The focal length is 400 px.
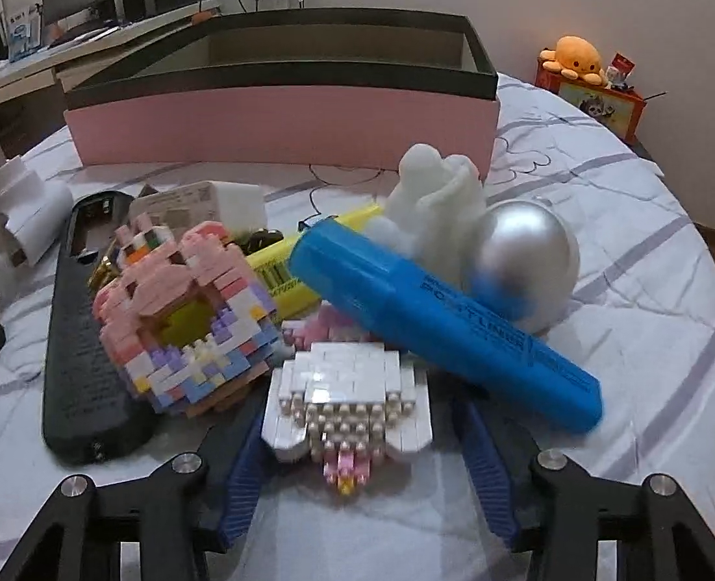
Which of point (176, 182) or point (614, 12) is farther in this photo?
point (614, 12)

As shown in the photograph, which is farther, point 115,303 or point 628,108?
point 628,108

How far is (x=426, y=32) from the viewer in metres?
0.33

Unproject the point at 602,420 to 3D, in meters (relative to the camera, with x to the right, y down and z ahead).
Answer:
(0.078, 0.042, 0.107)

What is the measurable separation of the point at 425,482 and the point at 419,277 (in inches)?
2.20

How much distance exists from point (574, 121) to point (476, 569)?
317 mm

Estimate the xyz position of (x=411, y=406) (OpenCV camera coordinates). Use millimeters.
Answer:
(13, 29, 95)

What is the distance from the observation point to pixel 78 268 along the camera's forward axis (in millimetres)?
143

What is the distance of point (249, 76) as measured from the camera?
18.2cm

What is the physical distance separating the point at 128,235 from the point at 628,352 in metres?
0.18

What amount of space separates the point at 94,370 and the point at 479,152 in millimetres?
198

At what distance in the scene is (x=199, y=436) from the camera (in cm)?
10.9

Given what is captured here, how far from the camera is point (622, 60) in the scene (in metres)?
0.93

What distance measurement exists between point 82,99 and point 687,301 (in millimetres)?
368

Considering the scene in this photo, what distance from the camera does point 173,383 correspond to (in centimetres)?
9.6

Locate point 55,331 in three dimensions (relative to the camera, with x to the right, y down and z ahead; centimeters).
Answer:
(-11.8, 1.6, 12.3)

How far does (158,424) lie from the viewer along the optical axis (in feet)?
0.36

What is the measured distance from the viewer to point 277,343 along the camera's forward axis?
11.4 centimetres

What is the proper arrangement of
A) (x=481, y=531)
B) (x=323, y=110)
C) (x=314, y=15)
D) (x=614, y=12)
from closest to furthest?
1. (x=481, y=531)
2. (x=323, y=110)
3. (x=314, y=15)
4. (x=614, y=12)

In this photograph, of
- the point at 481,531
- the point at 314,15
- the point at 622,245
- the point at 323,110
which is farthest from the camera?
the point at 314,15

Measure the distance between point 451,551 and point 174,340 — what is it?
9.4 cm

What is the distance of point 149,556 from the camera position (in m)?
0.05

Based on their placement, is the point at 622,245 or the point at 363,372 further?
the point at 622,245
